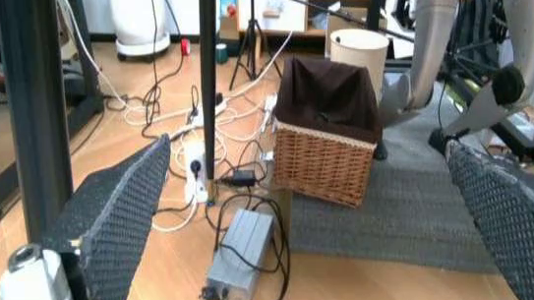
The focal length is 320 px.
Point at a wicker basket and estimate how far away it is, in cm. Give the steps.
Pixel: (326, 141)
Endpoints: (275, 156), (368, 178)
Size in pixels = sqrt((368 - 275)**2 + (178 - 156)**2) = 96 px
Actual size ~ 29.4 cm
Depth = focal length * actual size / size in pixels = 320 * 29.4 / 96 = 98.0 cm
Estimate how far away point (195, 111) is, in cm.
168.6
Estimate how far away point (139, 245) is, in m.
0.099
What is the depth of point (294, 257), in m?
1.042
